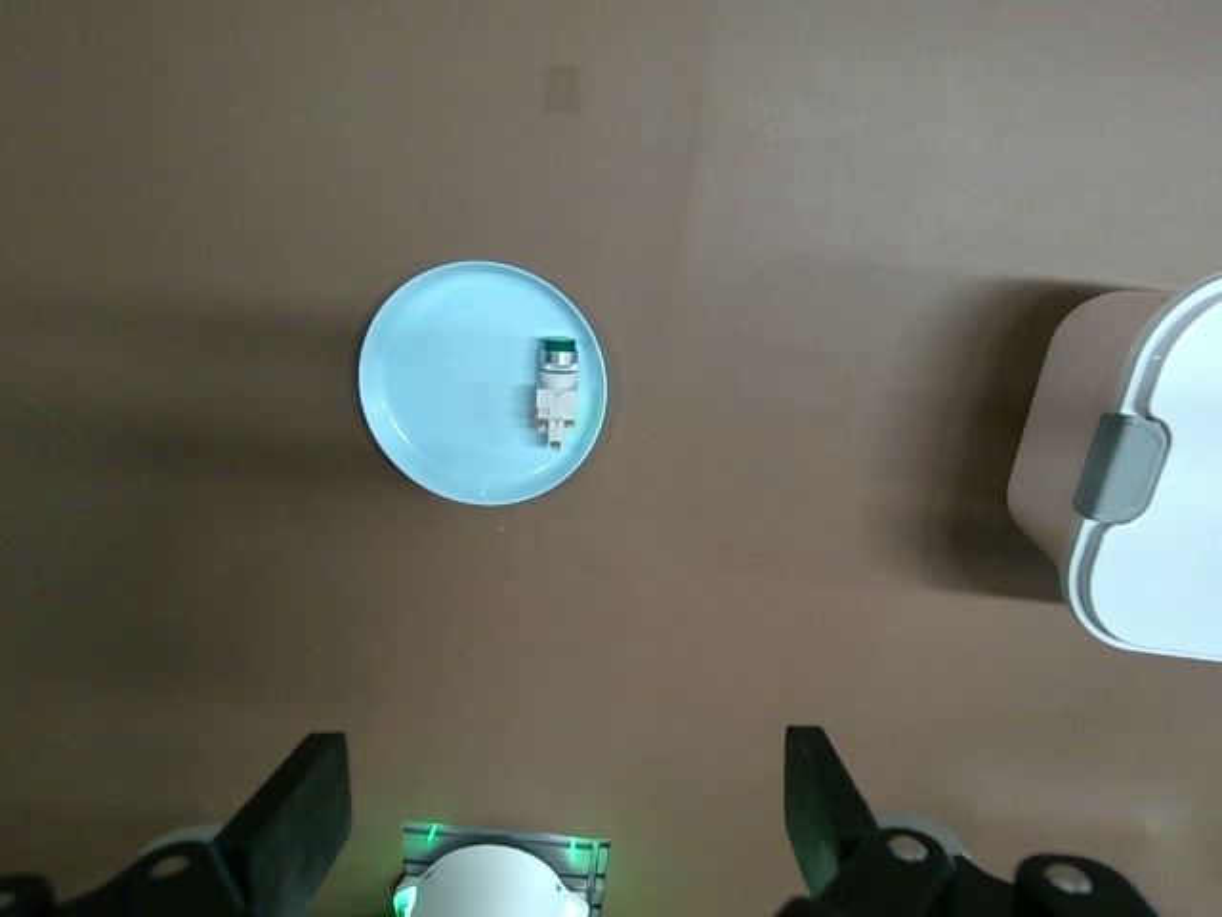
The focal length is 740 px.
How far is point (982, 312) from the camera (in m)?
0.551
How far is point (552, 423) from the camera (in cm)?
53.9
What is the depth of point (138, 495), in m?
0.599
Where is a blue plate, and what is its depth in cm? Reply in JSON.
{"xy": [451, 342], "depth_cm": 55.7}
